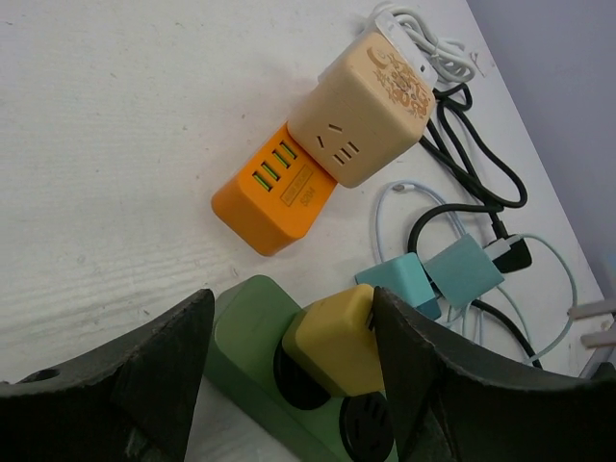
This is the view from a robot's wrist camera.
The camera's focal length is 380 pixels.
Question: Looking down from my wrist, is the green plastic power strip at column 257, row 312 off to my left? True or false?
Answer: True.

